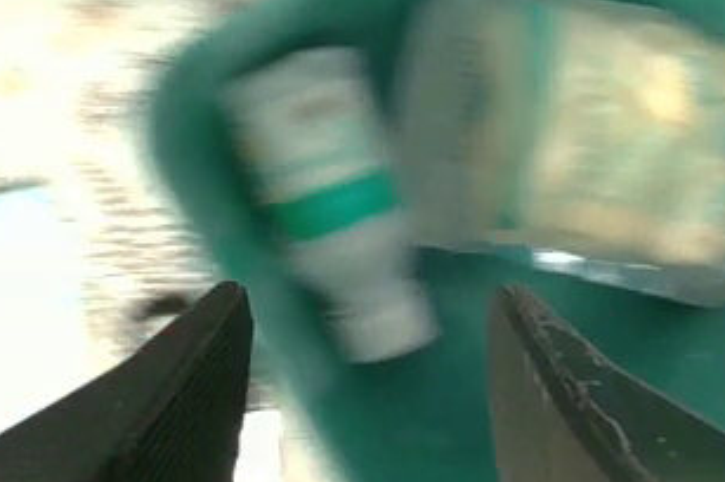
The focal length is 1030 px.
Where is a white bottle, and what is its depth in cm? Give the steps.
Position in the image: (303, 116)
Edges: (285, 57), (385, 358)
Apparent size = sqrt((385 - 285)**2 + (358 - 57)**2) = 317 px
Physical size ~ 10.2 cm
Depth = focal length * physical size / apparent size = 1030 * 10.2 / 317 = 33.1 cm
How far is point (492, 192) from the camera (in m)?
0.33
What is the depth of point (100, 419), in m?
0.09
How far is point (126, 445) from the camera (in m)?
0.09
